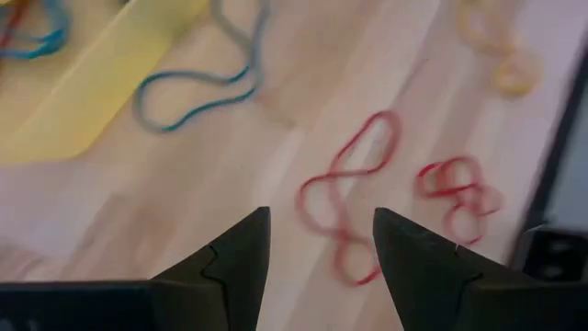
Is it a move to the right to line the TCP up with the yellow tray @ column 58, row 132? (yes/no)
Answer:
no
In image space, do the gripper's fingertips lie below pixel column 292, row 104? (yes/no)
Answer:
yes
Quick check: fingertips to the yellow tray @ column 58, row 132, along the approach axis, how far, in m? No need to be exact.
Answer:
approximately 0.04 metres
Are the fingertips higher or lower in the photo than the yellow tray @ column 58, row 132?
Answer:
lower
